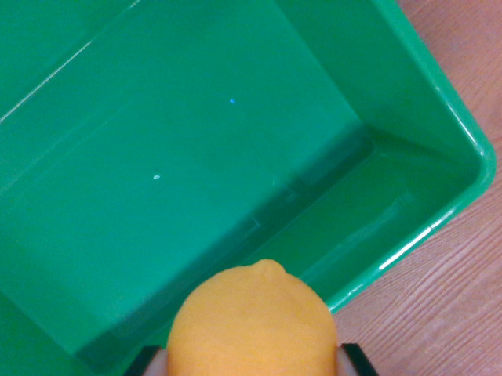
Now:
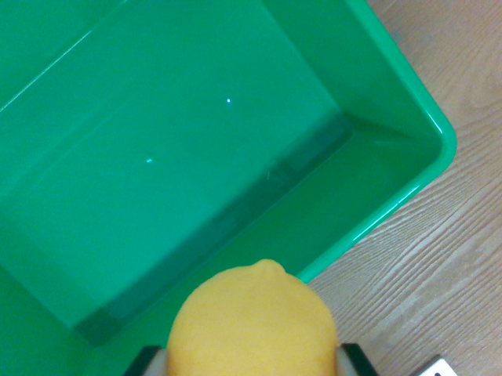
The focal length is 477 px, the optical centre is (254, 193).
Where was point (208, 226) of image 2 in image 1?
[219, 246]
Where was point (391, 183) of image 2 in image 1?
[422, 206]
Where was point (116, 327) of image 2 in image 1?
[120, 352]
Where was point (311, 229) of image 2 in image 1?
[333, 254]
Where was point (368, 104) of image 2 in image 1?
[394, 118]
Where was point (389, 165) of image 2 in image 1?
[418, 185]
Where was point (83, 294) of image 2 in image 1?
[86, 317]
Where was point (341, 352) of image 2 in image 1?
on the gripper
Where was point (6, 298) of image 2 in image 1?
[4, 323]
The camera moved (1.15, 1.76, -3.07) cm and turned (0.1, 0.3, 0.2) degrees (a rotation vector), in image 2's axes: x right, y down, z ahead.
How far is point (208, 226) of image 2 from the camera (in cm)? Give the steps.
Match in image 1: (219, 246)
Lens distortion: small
With the camera's turn undone = (219, 246) rotated by (-0.1, -0.3, -0.2) degrees = (217, 247)
Shift in y = 247 − 226 = 21 px
Pixels from centre = 247 − 193 = 54 px
Depth = (focal length × move down − pixels from centre × move ahead) ÷ shift = (477 × 1.76 − 54 × (-3.07)) ÷ 21 = (839.52 − (-165.78)) ÷ 21 = 1005.3 ÷ 21 = 47.9 cm
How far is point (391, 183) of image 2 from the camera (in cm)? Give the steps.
Match in image 1: (422, 206)
Lens distortion: small
With the camera's turn undone = (422, 206) rotated by (-0.1, -0.3, -0.2) degrees = (419, 206)
Shift in x = 419 − 391 = 28 px
Pixels from centre = 419 − 254 = 165 px
Depth = (focal length × move right − pixels from centre × move ahead) ÷ shift = (477 × 1.15 − 165 × (-3.07)) ÷ 28 = (548.55 − (-506.55)) ÷ 28 = 1055.1 ÷ 28 = 37.7 cm
